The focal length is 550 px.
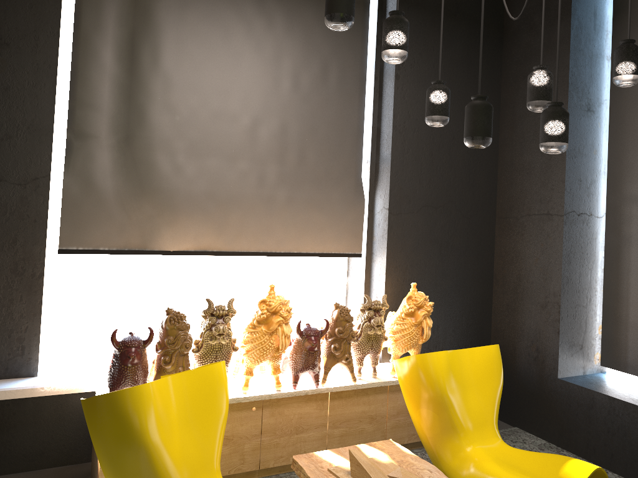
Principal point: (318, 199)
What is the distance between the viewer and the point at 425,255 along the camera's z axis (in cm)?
437

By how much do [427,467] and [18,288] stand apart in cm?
255

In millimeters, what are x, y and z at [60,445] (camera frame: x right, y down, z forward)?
(-1580, 1508, 3371)

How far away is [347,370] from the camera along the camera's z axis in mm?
3595

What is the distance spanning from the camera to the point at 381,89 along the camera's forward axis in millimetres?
4402

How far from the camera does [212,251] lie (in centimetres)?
382

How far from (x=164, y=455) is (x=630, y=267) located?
3498mm

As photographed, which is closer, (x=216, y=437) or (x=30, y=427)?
(x=216, y=437)

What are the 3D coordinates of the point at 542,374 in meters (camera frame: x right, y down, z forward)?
(1.70, 1.34, 4.20)

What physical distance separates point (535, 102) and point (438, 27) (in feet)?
69.0

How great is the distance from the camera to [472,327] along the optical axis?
460 centimetres

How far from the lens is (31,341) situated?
330 centimetres

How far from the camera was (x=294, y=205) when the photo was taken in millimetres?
4086

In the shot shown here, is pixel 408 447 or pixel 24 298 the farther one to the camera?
pixel 408 447

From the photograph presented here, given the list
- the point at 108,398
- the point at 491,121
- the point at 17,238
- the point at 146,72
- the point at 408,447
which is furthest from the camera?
the point at 408,447

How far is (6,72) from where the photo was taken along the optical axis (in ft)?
10.7

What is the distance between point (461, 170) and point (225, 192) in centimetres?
197

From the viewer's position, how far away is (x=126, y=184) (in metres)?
3.56

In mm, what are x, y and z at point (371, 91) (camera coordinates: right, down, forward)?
(420, -873, 4451)

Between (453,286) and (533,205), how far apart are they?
0.90 m

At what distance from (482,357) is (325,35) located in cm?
256

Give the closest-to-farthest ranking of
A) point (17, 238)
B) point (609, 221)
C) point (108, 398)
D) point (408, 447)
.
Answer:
point (108, 398) < point (17, 238) < point (408, 447) < point (609, 221)
